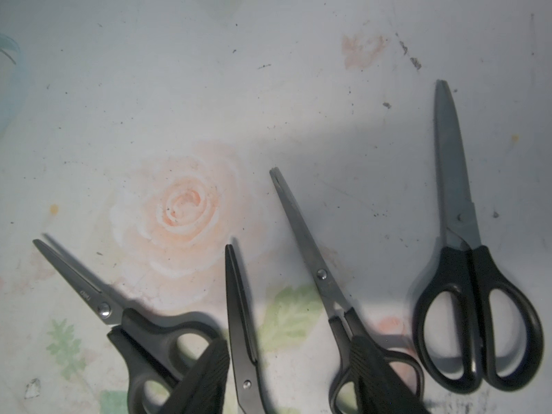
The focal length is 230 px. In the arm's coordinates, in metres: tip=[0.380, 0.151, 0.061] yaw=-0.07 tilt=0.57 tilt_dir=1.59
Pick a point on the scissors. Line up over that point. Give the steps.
Scissors: at (469, 275)
Going straight down, the gripper lands at: (287, 309)
Error right in the image ≈ 0.107 m
Error up in the image ≈ 0.023 m
Image right, in the arm's axes = (cos(yaw), sin(yaw)) = (cos(-0.07), sin(-0.07)) = (0.998, -0.070)
Image up, in the arm's axes = (-sin(yaw), cos(yaw)) = (0.070, 0.998)
Move = error right × image right + error up × image up = 0.107 × (0.998, -0.070) + 0.023 × (0.070, 0.998) = (0.108, 0.015) m
Goal = tip + move = (0.380, 0.151) + (0.108, 0.015) = (0.488, 0.166) m
Length of the move = √(0.108² + 0.015²) = 0.109 m
Already lined up (within 0.02 m)? 0.109 ≥ 0.02, so no
